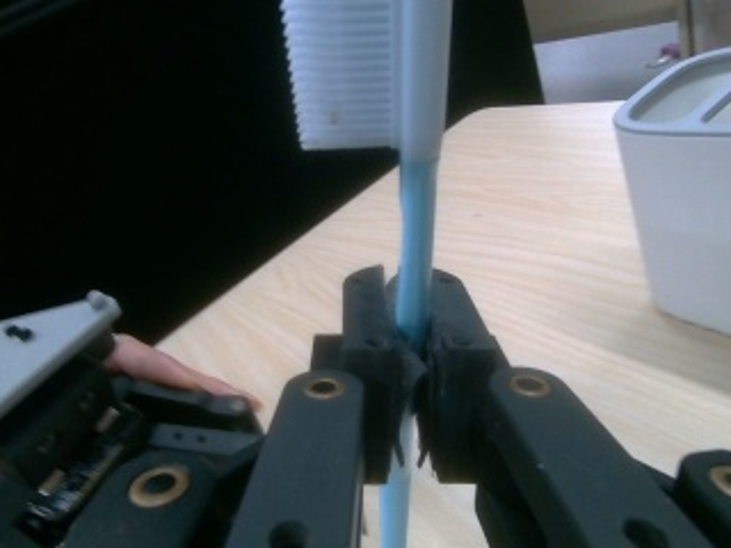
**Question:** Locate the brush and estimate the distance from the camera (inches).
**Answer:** [421, 92], 2.8 inches

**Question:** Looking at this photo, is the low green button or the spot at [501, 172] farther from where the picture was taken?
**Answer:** This photo doesn't show any low green button.

